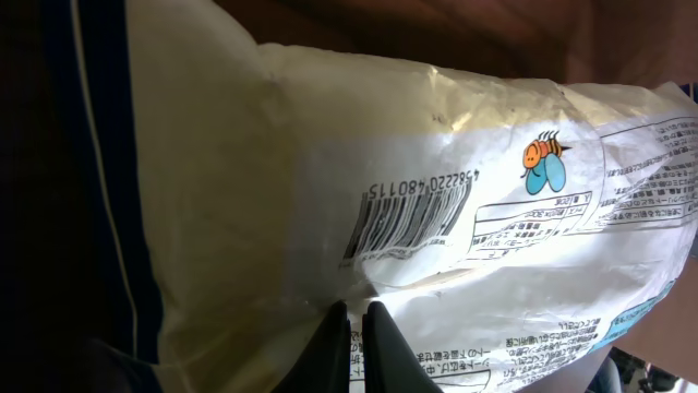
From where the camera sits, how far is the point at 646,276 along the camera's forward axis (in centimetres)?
12.3

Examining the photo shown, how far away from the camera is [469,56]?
0.129m

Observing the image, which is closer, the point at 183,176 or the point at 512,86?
the point at 183,176

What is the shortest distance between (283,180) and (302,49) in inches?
1.13

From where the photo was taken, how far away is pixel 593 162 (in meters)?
0.103

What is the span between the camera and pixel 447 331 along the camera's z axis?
10.1 cm

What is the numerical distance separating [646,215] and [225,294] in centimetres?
13.6

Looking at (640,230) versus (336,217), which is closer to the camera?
(336,217)

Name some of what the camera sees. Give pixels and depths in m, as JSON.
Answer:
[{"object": "bag", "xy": [436, 143], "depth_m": 0.079}]

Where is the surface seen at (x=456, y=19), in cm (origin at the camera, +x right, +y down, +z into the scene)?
(3.4, -5.9, 11.8)

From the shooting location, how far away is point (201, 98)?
6.7cm

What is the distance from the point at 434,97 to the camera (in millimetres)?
81

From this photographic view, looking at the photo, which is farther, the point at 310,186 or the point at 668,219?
the point at 668,219

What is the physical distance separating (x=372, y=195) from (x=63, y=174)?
0.192 ft

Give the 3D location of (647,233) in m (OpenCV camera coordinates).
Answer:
(0.101, 0.012, 0.121)

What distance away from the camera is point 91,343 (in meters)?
0.071

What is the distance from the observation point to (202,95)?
67 millimetres

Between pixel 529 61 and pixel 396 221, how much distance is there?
0.127 m
